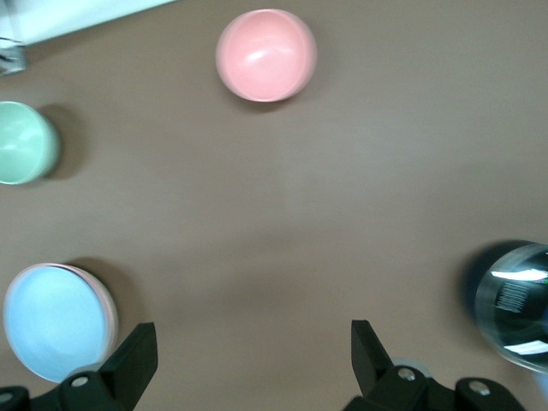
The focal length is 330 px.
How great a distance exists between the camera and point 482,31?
0.500 metres

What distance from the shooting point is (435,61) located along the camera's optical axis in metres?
0.510

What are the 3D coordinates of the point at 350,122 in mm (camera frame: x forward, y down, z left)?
(527, -134, -119)

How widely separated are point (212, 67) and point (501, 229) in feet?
1.742

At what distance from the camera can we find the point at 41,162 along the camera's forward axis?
0.536m

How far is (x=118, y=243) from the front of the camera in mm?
579

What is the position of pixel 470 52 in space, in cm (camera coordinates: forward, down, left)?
(50.4, -23.7, -29.8)

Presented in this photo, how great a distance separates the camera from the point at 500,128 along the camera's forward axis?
50.7cm

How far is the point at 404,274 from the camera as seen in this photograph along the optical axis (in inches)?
21.01

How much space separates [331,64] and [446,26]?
0.182m

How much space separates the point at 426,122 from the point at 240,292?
1.339 feet

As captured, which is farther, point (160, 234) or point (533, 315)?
point (160, 234)

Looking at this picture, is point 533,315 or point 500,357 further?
point 500,357

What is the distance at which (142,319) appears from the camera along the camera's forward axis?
0.583m

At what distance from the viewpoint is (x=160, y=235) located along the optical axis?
0.569 metres

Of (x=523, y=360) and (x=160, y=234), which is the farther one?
(x=160, y=234)

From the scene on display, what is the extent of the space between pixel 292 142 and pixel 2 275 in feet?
1.926
